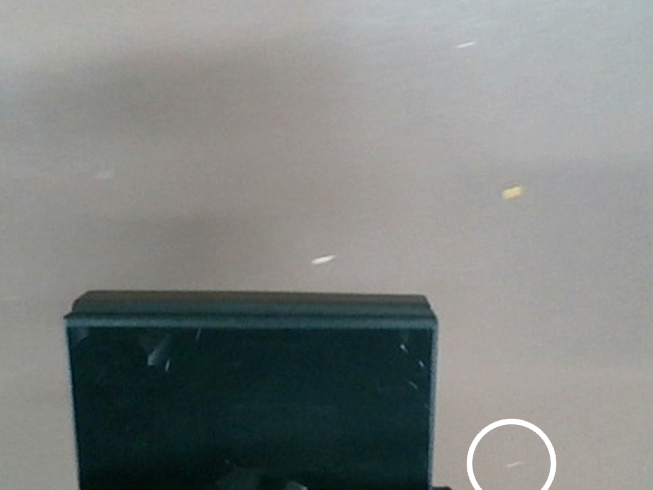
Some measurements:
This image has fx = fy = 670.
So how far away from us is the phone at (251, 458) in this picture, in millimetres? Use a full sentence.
The range from the camera to the phone at (251, 458) is 128 mm.
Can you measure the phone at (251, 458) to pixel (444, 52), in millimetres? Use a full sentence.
Taking depth into account, the phone at (251, 458) and pixel (444, 52) are 190 mm apart.
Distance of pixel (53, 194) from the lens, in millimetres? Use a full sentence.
As far as I can tell, pixel (53, 194) is 285 mm from the camera.
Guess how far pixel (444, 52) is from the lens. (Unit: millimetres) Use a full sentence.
Relative to the camera, pixel (444, 52) sits at a depth of 264 mm.
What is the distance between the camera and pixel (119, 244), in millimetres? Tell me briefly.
From the lens, pixel (119, 244) is about 292 mm away.
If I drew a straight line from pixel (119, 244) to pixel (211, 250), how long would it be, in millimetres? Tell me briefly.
The distance separating pixel (119, 244) and pixel (211, 250) is roughly 42 mm.
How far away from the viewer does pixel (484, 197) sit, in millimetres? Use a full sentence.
The estimated depth of pixel (484, 197) from the camera is 282 mm.
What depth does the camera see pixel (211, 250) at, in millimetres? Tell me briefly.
The z-distance from the camera to pixel (211, 250) is 292 mm.
